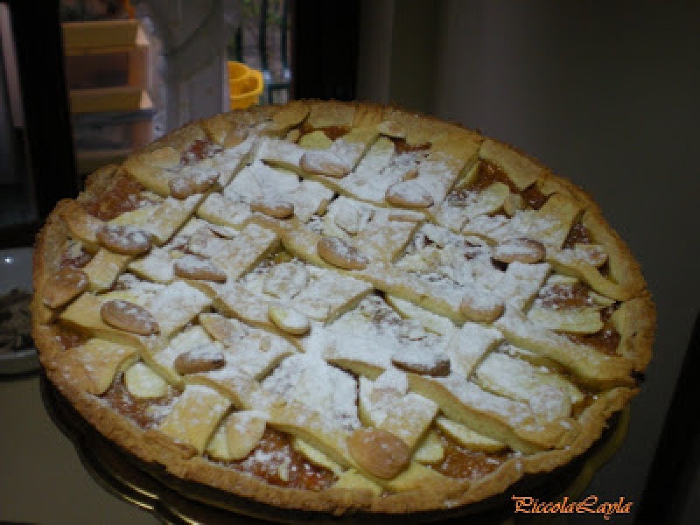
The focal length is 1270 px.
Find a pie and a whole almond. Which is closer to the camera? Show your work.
Pie: at (339, 311), depth ≈ 55.6 cm
Whole almond: at (378, 452), depth ≈ 49.1 cm
Comparison: 49.1 < 55.6
Closer: whole almond
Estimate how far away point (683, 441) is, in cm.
67.2
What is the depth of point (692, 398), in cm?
66.1
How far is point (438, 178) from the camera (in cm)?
63.4
